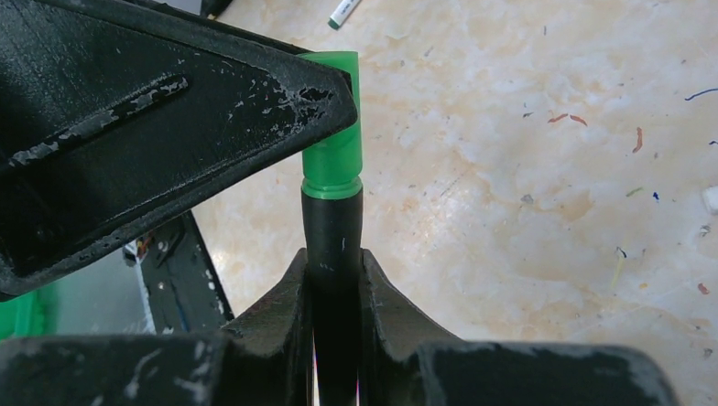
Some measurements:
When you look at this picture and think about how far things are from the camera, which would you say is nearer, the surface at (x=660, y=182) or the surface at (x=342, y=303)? the surface at (x=342, y=303)
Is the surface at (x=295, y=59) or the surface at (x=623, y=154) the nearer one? the surface at (x=295, y=59)
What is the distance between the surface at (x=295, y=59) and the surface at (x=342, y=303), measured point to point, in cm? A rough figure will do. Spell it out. six centimetres
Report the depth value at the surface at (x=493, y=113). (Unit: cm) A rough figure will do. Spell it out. twenty-eight centimetres
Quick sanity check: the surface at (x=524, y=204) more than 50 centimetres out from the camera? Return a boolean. false
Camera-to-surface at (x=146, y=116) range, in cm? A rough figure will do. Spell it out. eight centimetres
